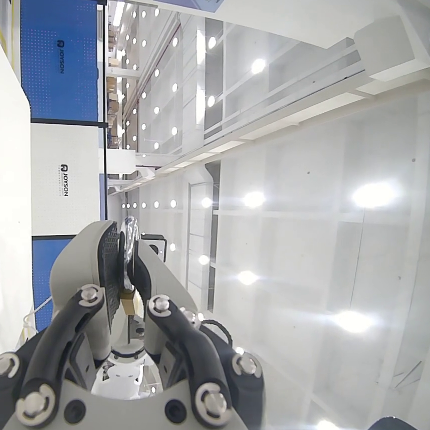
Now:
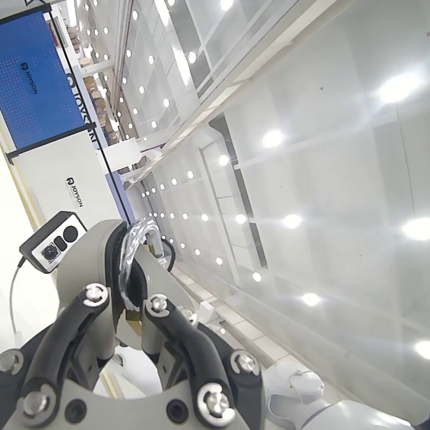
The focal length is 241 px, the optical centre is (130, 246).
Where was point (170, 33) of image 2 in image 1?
[200, 72]
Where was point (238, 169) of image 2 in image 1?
[216, 215]
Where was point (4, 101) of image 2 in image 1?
[26, 66]
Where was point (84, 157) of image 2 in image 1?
[84, 150]
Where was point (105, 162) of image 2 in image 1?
[104, 162]
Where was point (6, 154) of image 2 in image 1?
hidden
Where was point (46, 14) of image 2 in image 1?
[100, 6]
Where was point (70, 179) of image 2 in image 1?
[64, 166]
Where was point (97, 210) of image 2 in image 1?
[79, 205]
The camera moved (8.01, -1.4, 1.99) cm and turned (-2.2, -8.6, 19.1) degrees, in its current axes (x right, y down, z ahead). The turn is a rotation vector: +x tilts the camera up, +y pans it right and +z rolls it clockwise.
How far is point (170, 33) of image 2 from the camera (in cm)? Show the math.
Same point in image 1: (200, 72)
Lens distortion: too large to triangulate
Estimated depth ≈ 568.9 cm
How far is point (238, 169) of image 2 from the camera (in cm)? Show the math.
Same point in image 1: (216, 215)
Lens distortion: small
With the camera's turn undone = (216, 215) rotated by (2.2, 8.6, -19.1) degrees = (242, 169)
Parallax in x = 242 - 238 = 4 px, too small to triangulate
Estimated depth ≈ 607.9 cm
